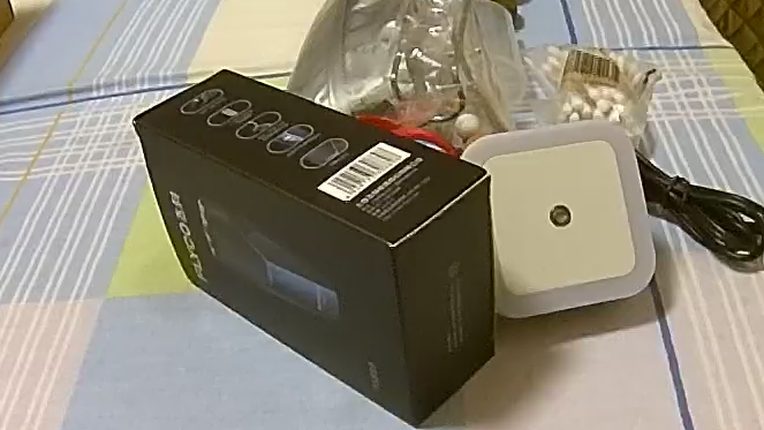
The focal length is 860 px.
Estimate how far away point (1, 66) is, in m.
0.521
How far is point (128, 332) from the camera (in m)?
0.334
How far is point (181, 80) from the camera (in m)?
0.482
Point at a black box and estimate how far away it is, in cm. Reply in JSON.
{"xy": [342, 236], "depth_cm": 24.8}
